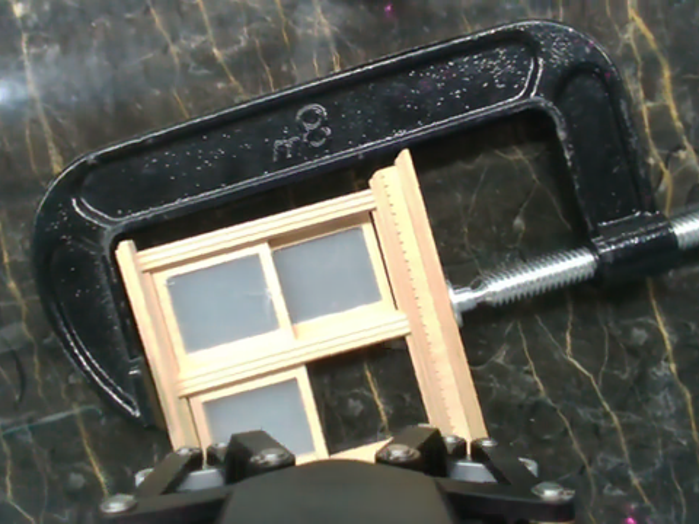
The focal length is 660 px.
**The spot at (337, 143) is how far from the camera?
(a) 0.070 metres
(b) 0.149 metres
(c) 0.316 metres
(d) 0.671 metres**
(c)

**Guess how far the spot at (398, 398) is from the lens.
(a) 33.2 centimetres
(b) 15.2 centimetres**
(a)

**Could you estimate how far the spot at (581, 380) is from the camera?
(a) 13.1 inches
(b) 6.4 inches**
(a)

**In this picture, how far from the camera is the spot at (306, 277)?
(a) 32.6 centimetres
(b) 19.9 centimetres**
(a)

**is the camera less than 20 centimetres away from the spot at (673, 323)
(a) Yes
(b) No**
(b)

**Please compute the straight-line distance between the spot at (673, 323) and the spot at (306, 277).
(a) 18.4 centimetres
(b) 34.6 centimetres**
(a)

